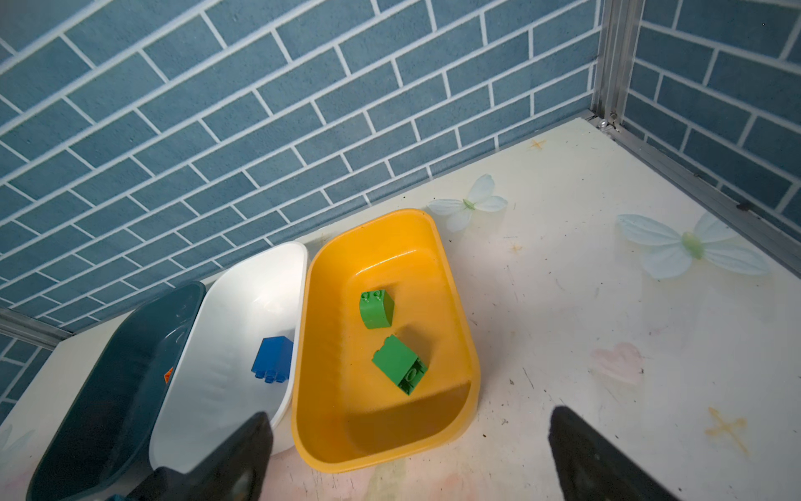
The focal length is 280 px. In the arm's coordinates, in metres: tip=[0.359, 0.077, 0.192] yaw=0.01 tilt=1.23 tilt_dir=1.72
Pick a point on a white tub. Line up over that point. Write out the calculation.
White tub: pixel (251, 303)
Spot straight below the gripper: (490, 486)
Error right in the picture ≈ -0.316 m
Error up in the picture ≈ 0.223 m
Picture right, in the arm's axes = (cos(yaw), sin(yaw)) = (cos(0.01), sin(0.01)) = (1.000, 0.010)
Picture up, in the arm's axes = (-sin(yaw), cos(yaw)) = (-0.010, 1.000)
Move = error right × picture right + error up × picture up = -0.316 × (1.000, 0.010) + 0.223 × (-0.010, 1.000) = (-0.318, 0.220) m
Target = tip + move = (0.359, 0.077) + (-0.318, 0.220) = (0.041, 0.297) m
Distance to move = √((-0.318)² + 0.220²) = 0.387 m
Lined up before moving (within 0.02 m)? 0.387 ≥ 0.02, so no
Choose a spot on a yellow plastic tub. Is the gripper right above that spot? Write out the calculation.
Yellow plastic tub: pixel (360, 425)
Spot straight below the gripper: (490, 486)
Error right in the picture ≈ -0.118 m
Error up in the picture ≈ 0.050 m
Picture right, in the arm's axes = (cos(yaw), sin(yaw)) = (cos(0.01), sin(0.01)) = (1.000, 0.010)
Picture up, in the arm's axes = (-sin(yaw), cos(yaw)) = (-0.010, 1.000)
Move = error right × picture right + error up × picture up = -0.118 × (1.000, 0.010) + 0.050 × (-0.010, 1.000) = (-0.118, 0.049) m
Target = tip + move = (0.359, 0.077) + (-0.118, 0.049) = (0.241, 0.126) m
Distance to move = √((-0.118)² + 0.049²) = 0.128 m
Lined up (within 0.02 m)? 0.128 ≥ 0.02, so no
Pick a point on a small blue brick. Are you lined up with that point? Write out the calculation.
Small blue brick: pixel (273, 357)
Spot straight below the gripper: (490, 486)
Error right in the picture ≈ -0.219 m
Error up in the picture ≈ 0.118 m
Picture right, in the arm's axes = (cos(yaw), sin(yaw)) = (cos(0.01), sin(0.01)) = (1.000, 0.010)
Picture up, in the arm's axes = (-sin(yaw), cos(yaw)) = (-0.010, 1.000)
Move = error right × picture right + error up × picture up = -0.219 × (1.000, 0.010) + 0.118 × (-0.010, 1.000) = (-0.220, 0.116) m
Target = tip + move = (0.359, 0.077) + (-0.220, 0.116) = (0.139, 0.193) m
Distance to move = √((-0.220)² + 0.116²) = 0.249 m
Lined up (within 0.02 m)? 0.249 ≥ 0.02, so no
